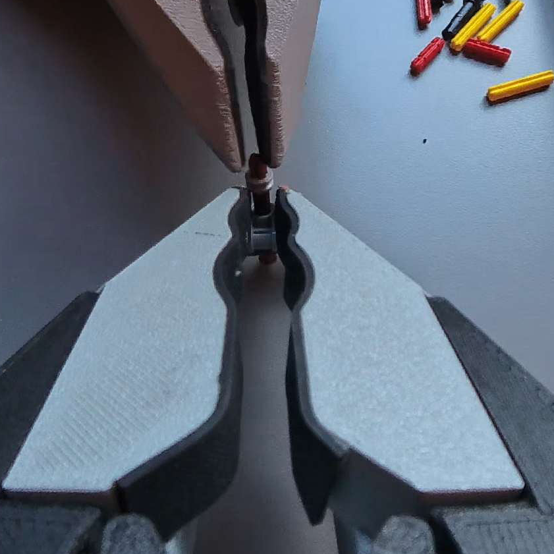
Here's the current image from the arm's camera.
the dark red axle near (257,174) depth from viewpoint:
13.5 centimeters
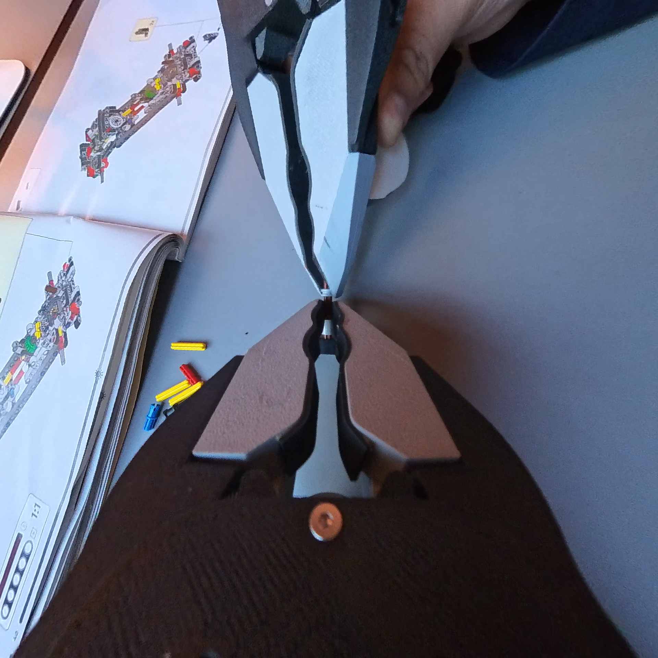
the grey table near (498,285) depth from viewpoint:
14.3 centimeters
